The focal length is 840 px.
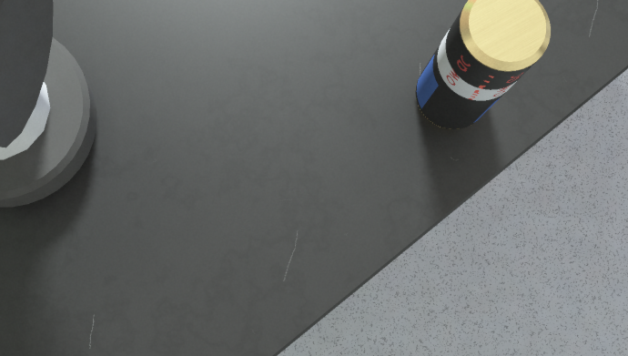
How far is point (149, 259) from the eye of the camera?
56.9 centimetres

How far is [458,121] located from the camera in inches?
22.93

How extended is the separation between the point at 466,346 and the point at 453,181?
0.740 m

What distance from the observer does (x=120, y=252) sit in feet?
1.864

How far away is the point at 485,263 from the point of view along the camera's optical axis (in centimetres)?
131.1

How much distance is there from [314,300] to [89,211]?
16.7 centimetres

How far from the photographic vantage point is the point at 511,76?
49.2cm

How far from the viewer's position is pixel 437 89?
0.554m

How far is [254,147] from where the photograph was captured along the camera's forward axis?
592mm

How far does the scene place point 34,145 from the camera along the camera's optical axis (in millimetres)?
543

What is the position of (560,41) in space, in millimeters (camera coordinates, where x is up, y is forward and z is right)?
(102, 628, 183)

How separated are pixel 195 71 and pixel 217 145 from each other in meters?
0.057

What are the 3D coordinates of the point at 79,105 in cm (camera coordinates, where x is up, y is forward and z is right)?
(4.8, 55.2, -15.6)

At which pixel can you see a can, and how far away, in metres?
(482,55), 0.478 metres

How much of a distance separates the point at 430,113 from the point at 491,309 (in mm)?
772
